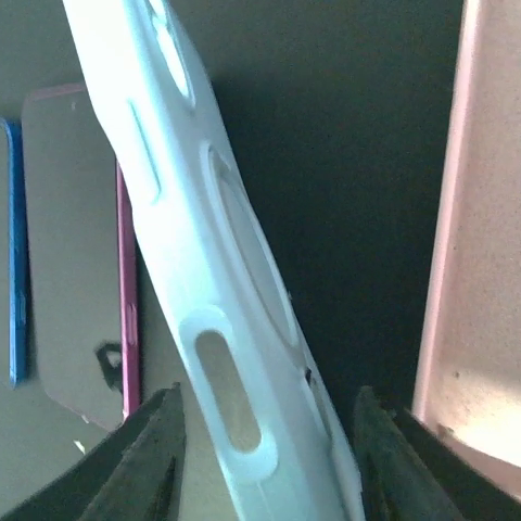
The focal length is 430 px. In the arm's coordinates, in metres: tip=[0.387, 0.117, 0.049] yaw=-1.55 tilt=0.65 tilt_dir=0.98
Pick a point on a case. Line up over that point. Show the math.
Case: pixel (231, 327)
Going straight down, the gripper lands at: (270, 409)
Gap right in the picture ≈ 0.000 m
Gap up in the picture ≈ 0.022 m
Picture right, in the arm's axes = (cos(yaw), sin(yaw)) = (cos(-1.55), sin(-1.55)) = (0.021, -1.000)
Picture up, in the arm's axes = (-sin(yaw), cos(yaw)) = (1.000, 0.021)
Move = gap right · picture right + gap up · picture up = 0.000 · (0.021, -1.000) + 0.022 · (1.000, 0.021) = (0.022, 0.000) m
Target = tip + move = (0.387, 0.117) + (0.022, 0.000) = (0.409, 0.117) m
Length of the move = √(0.022² + 0.000²) = 0.022 m
Lined up before the move (within 0.02 m)? 0.022 ≥ 0.02, so no
